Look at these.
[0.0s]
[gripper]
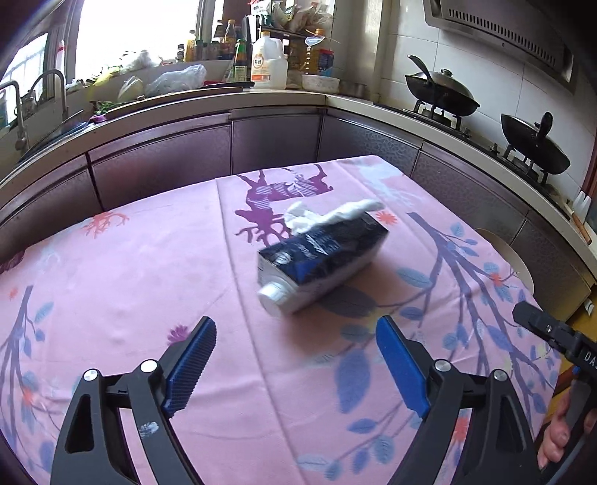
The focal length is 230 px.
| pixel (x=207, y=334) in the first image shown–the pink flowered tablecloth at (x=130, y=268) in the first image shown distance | 18.0cm. |
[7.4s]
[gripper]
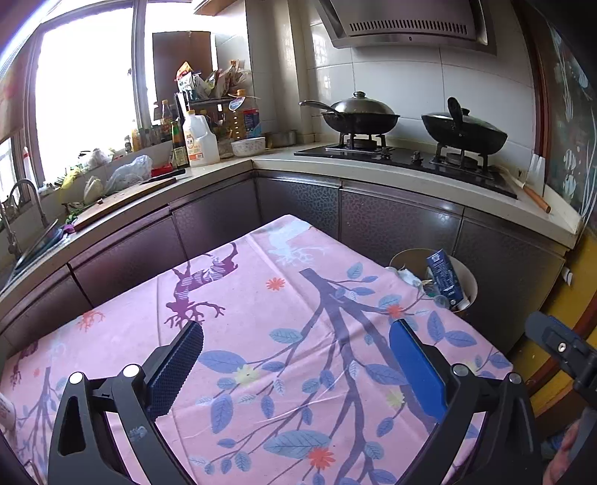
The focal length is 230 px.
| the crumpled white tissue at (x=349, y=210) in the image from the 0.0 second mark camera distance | 20.3cm. |
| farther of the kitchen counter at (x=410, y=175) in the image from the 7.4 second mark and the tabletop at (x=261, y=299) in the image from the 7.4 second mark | The kitchen counter. |
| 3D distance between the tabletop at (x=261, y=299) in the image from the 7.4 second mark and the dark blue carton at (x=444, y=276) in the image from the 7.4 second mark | 35.9cm. |
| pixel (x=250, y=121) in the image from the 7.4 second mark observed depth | 92.7cm. |
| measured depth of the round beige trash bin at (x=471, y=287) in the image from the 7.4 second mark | 39.3cm. |
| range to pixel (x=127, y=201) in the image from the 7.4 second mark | 56.2cm. |
